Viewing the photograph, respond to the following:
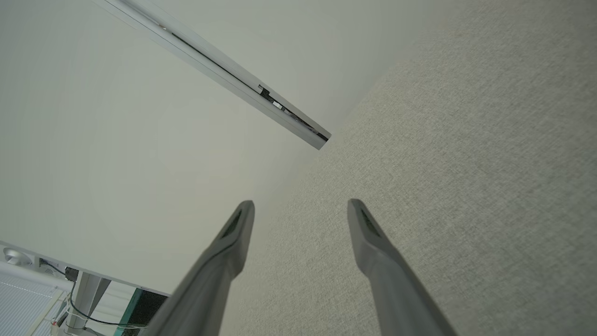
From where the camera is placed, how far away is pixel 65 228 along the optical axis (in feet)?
2.672

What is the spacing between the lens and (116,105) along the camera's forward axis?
0.623 metres

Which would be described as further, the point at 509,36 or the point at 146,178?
the point at 146,178

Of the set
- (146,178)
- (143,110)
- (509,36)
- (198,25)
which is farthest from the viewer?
(146,178)

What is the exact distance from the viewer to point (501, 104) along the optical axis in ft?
0.567

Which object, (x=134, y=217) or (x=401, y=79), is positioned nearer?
(x=401, y=79)

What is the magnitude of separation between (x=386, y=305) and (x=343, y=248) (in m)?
0.170

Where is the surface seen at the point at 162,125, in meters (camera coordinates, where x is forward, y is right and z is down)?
(0.663, -0.399, -0.174)

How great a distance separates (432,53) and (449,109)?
121 mm

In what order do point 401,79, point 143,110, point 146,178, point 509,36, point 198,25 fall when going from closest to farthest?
point 509,36
point 401,79
point 198,25
point 143,110
point 146,178

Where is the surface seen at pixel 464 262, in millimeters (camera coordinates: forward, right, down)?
(143, 105, 49)

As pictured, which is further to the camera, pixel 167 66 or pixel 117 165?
pixel 117 165

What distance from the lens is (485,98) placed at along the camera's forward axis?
0.613 feet

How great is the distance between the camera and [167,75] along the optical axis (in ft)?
1.959

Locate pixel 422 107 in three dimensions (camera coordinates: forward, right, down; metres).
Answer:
(0.244, 0.132, -0.084)

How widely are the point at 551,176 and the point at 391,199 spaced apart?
0.352ft

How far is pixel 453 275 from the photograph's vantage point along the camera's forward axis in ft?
0.475

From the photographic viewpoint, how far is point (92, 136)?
0.659m

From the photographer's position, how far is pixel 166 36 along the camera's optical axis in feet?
1.804

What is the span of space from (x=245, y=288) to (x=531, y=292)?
1.176 feet

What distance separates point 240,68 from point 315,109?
22.9cm

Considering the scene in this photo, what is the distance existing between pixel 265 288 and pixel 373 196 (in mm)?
202

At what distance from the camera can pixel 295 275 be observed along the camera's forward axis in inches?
11.01
